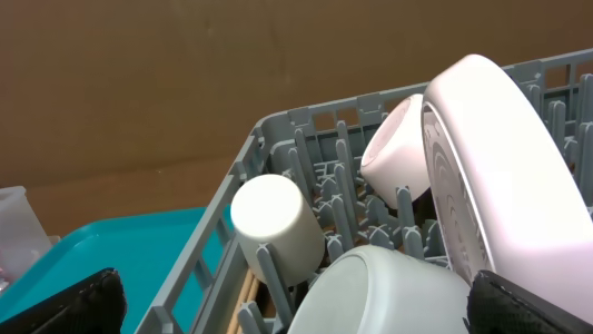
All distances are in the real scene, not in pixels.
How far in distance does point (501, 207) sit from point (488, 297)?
0.154 ft

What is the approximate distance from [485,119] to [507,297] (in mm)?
79

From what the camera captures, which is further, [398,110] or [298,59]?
[298,59]

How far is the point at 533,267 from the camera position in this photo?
0.377 feet

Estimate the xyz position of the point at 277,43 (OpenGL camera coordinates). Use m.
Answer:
(-0.030, 0.195, -0.566)

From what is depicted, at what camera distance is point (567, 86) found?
415mm

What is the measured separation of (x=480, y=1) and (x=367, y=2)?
153mm

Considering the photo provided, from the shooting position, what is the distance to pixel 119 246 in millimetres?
487

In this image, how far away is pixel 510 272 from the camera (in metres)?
0.119

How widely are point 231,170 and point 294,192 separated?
0.371ft

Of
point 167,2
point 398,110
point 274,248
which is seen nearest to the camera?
point 274,248

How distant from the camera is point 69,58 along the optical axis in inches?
25.49

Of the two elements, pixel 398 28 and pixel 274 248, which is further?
pixel 398 28

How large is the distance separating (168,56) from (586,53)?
586mm

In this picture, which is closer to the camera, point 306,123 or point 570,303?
point 570,303

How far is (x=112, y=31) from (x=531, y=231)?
67.3 cm

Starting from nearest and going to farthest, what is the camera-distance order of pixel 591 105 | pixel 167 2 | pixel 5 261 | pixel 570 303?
pixel 570 303
pixel 591 105
pixel 5 261
pixel 167 2

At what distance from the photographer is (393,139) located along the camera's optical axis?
12.55 inches

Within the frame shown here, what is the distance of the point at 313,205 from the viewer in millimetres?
449

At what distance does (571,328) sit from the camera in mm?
64

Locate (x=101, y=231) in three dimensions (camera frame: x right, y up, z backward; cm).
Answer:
(-28.5, -9.4, -52.8)

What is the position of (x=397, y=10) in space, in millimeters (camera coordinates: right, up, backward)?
(146, 226, -513)

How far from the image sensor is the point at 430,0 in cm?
50.0
